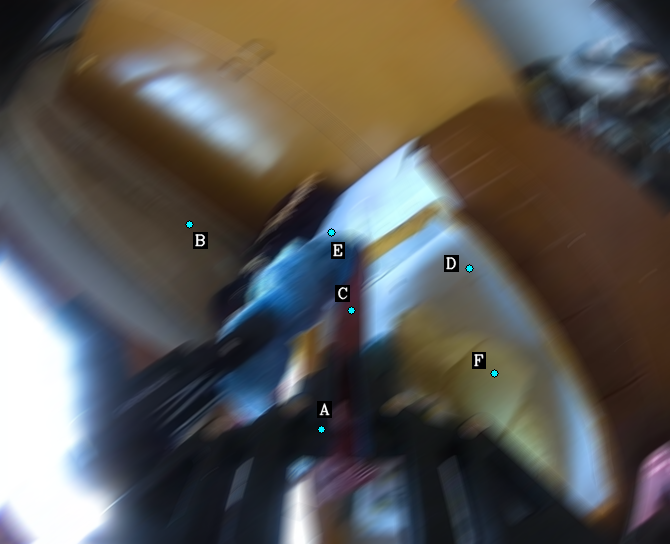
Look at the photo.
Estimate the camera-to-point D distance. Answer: About 21.2 cm
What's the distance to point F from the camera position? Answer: About 11.3 cm
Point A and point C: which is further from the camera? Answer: Point C
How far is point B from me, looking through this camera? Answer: About 58.4 cm
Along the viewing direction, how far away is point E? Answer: About 50.7 cm
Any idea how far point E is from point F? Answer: About 43.5 cm
